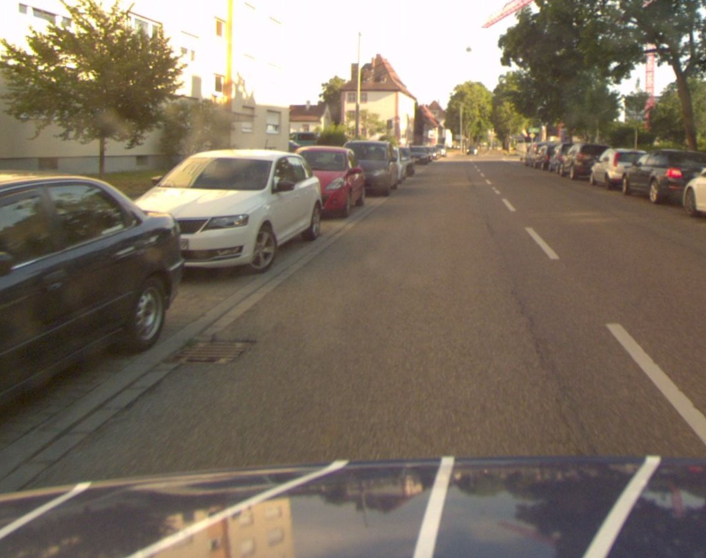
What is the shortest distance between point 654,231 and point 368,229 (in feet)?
17.7

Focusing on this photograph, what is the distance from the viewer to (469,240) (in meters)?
9.92

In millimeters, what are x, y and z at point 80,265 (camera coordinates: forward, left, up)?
(4538, 1793, 129)

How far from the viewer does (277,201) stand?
8085 mm

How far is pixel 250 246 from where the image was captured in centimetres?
725

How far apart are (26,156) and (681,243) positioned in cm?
1753

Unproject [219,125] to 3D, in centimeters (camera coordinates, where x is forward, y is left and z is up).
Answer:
(2398, 499, 600)

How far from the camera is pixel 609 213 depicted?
12.4 meters

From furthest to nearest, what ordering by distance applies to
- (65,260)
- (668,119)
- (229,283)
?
(668,119) > (229,283) > (65,260)

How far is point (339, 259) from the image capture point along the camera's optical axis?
30.5 feet

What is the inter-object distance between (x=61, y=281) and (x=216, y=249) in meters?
2.90

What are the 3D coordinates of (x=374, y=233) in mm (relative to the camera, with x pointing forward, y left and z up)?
(11667, -494, 867)

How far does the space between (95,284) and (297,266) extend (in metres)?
4.54

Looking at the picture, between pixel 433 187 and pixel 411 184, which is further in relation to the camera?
pixel 411 184

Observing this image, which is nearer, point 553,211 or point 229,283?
point 229,283

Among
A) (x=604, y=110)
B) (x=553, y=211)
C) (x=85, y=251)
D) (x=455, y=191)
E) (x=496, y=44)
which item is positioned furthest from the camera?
(x=604, y=110)

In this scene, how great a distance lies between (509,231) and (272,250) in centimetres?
467

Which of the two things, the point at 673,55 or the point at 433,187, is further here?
the point at 673,55

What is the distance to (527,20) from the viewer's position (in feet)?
73.4

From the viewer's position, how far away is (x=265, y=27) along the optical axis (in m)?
33.8

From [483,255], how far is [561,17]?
19.2 metres

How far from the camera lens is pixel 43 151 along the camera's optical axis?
19.2m

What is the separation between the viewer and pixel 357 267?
8629 millimetres
